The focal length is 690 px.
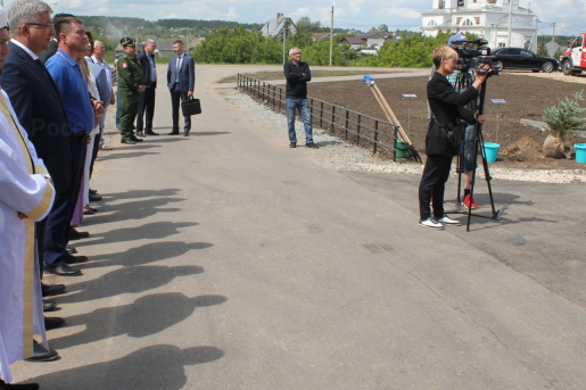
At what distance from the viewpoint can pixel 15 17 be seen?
4.76 metres

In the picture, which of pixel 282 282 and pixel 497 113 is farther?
pixel 497 113

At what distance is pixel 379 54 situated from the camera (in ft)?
237

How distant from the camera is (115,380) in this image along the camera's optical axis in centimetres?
405

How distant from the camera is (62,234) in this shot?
5.80 meters

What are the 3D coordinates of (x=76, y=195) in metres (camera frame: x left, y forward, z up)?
(1.89, 5.97, 0.00)

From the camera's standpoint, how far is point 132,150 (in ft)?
42.1

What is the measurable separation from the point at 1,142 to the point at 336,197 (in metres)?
6.11

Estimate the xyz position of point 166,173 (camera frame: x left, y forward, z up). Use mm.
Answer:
(1951, 10607, 334)

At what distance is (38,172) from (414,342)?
2641 mm

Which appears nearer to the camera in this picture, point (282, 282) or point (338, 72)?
point (282, 282)

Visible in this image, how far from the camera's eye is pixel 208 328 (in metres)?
4.84

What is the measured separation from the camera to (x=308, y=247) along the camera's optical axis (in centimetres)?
681

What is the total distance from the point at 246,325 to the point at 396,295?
1334 mm

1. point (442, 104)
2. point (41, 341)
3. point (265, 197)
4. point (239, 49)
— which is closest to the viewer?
point (41, 341)

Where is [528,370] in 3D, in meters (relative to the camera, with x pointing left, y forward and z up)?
(-1.42, 4.36, -1.06)

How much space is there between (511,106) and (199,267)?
2001 cm

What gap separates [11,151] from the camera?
3.36 meters

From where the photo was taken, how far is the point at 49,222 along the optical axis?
18.6ft

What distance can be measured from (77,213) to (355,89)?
25246mm

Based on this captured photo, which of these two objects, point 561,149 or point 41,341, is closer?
point 41,341

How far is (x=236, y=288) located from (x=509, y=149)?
8.69 m

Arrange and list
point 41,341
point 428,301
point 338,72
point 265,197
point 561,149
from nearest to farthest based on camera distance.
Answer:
1. point 41,341
2. point 428,301
3. point 265,197
4. point 561,149
5. point 338,72
